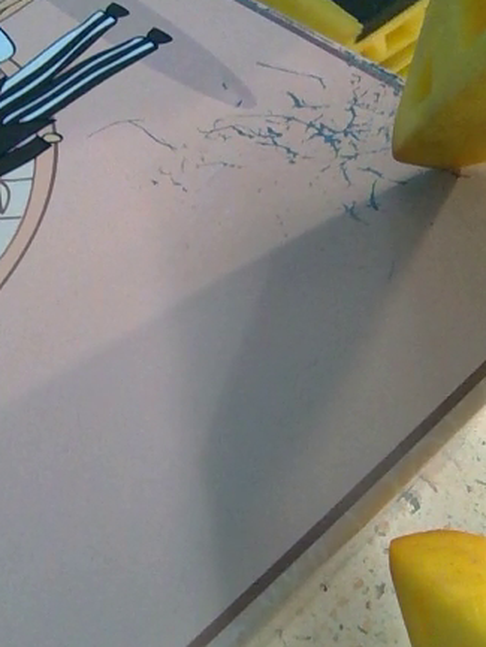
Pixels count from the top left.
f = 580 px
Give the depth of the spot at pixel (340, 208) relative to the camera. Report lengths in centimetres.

9.5

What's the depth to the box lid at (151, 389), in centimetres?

8.3

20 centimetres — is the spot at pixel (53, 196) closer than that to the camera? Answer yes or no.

Yes

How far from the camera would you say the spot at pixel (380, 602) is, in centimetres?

14.1

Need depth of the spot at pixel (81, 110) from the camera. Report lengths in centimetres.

11.3

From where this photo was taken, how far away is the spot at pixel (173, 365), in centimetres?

8.4

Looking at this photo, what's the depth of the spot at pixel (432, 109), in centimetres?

7.8

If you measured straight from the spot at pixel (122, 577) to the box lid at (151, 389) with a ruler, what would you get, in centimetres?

2.6

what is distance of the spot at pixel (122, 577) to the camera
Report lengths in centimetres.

7.0

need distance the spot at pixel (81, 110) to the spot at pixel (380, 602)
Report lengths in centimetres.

13.1

